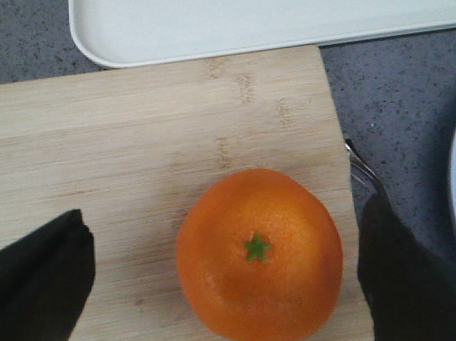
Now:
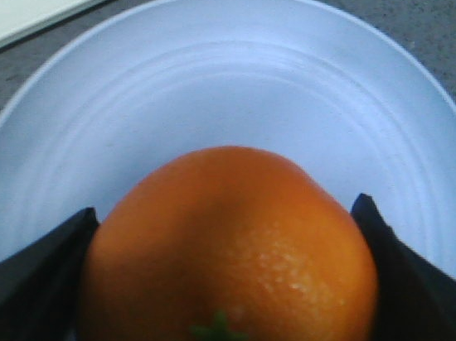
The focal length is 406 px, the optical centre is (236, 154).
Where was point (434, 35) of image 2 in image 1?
out of view
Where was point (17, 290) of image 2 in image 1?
on the gripper
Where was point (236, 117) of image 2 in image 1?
out of view
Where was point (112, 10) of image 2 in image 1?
out of view
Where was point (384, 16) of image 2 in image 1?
out of view
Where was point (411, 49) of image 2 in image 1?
out of view
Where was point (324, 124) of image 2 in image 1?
out of view
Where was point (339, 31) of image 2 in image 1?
out of view
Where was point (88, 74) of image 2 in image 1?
out of view
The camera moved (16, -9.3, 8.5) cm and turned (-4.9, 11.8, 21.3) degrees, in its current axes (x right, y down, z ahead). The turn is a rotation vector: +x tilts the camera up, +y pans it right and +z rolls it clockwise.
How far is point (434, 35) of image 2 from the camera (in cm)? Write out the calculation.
In image 1: out of view, so can't triangulate
Depth ~ 23.8 cm
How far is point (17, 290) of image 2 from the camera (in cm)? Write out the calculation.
In image 1: it moves with the camera, so can't triangulate
Depth ~ 7.0 cm
